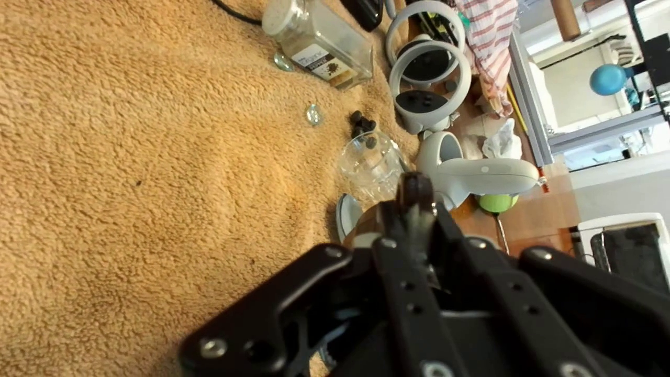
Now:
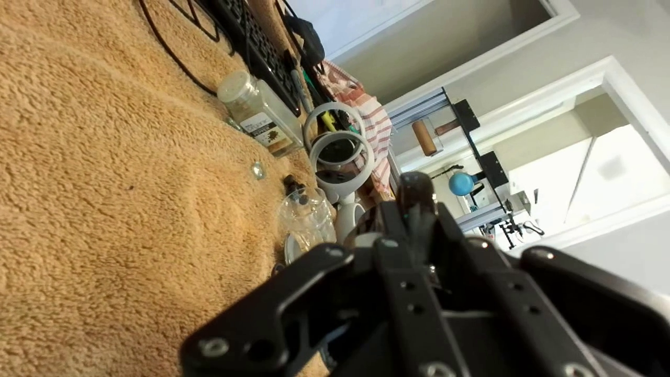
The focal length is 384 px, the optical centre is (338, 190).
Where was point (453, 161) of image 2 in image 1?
[612, 29]
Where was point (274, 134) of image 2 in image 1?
[334, 66]
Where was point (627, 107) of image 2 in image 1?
out of view
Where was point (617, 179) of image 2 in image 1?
out of view
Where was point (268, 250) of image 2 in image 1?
[317, 216]
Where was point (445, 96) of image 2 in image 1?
out of view
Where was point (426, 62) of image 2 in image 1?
out of view
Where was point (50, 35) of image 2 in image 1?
[24, 11]
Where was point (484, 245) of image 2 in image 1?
on the gripper
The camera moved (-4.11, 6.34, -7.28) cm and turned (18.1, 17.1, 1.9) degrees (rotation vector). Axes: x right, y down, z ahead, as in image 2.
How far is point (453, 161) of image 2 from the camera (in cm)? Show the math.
Match in image 1: (612, 29)
Lens distortion: small
Corrected for the turn = (612, 29) rotated by (-18.1, -17.1, -1.9) degrees = (451, 166)
Parallax in y = 166 - 161 = 5 px, too small to triangulate
Estimated depth ≈ 403.9 cm
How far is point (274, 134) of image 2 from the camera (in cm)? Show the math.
Match in image 1: (334, 66)
Lens distortion: small
Corrected for the turn = (334, 66) rotated by (-18.1, -17.1, -1.9) degrees = (216, 191)
Parallax in x = 216 - 274 = -58 px
Pixels from centre = 216 - 338 = -122 px
Depth = (focal length * move right - pixels from centre * move ahead) / parallax = (384 * (-4.11) - (-122) * (-7.28)) / (-58) = (-1578.24 - 888.16) / (-58) = -2466.4 / (-58) = 42.5 cm
